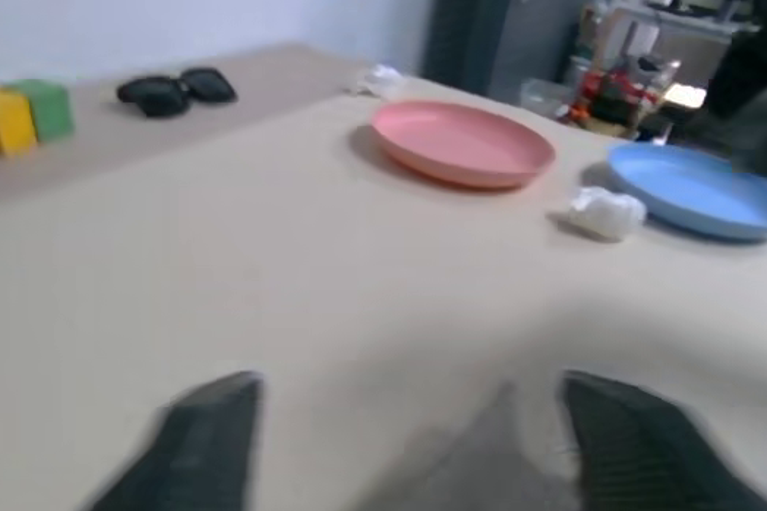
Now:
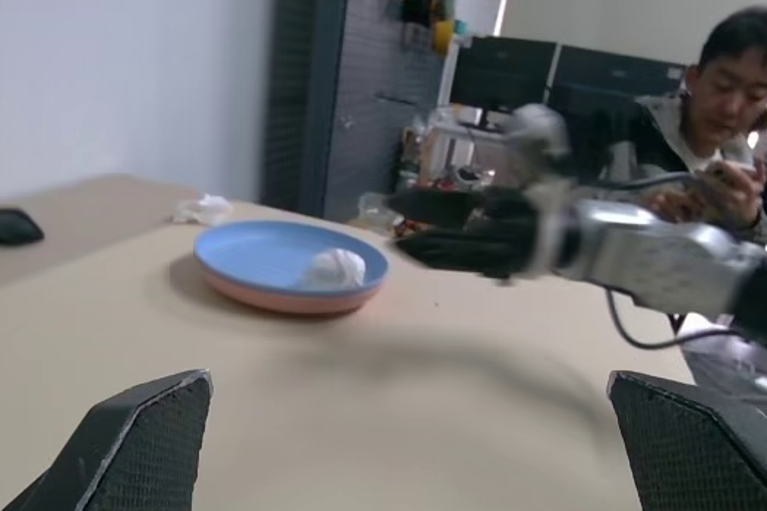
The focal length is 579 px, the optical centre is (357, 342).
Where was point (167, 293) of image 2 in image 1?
[348, 157]
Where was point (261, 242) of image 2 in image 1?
[432, 117]
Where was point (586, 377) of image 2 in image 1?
[750, 280]
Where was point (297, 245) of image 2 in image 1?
[467, 122]
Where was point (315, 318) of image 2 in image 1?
[480, 192]
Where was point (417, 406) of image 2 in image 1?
[574, 281]
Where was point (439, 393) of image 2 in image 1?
[596, 273]
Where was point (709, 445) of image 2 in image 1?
on the gripper
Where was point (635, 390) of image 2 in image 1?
on the gripper
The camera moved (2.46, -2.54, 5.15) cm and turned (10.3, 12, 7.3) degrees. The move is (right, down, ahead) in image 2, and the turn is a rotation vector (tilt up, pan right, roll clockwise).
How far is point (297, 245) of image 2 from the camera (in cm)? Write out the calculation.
Same point in image 1: (467, 122)
Lens distortion: small
Without the rotation = (467, 122) rotated by (-10.3, -12, -7.3) degrees = (322, 233)
Disparity in x = 322 - 297 = 25 px
Pixels from centre = 322 - 357 = -35 px
Depth = (focal length × move right - pixels from centre × move ahead) / disparity = (579 × 2.46 - (-35) × 5.15) / 25 = (1424.34 - (-180.25)) / 25 = 1604.59 / 25 = 64.2 cm
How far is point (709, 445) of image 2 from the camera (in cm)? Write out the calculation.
Same point in image 1: it moves with the camera, so can't triangulate
Depth ≈ 7.2 cm
